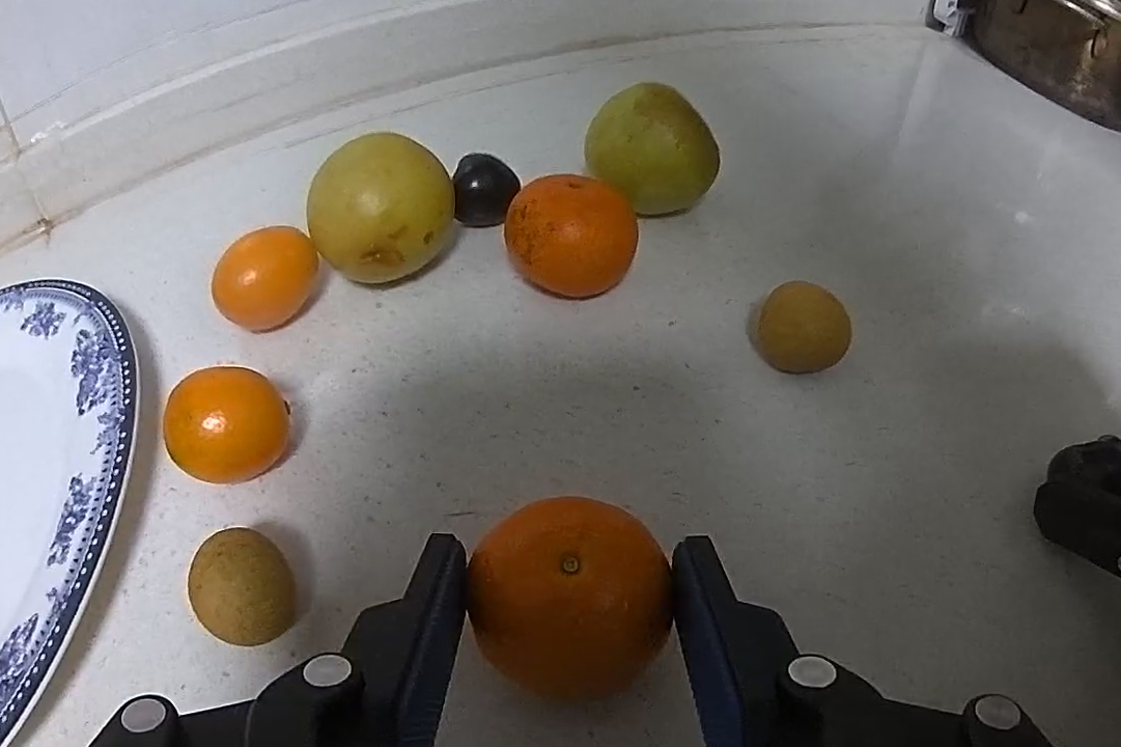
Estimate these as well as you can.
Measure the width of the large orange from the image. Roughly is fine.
around 4 cm

